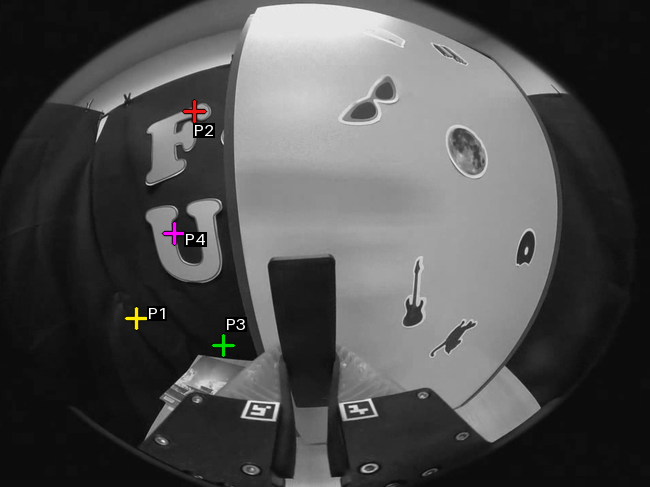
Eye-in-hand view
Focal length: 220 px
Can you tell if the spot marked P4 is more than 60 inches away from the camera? No
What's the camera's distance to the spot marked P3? 23.8 inches
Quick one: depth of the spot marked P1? 22.7 inches
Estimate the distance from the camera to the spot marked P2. 18.9 inches
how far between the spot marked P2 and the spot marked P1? 34.8 inches
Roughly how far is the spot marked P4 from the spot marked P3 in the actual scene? 17.7 inches
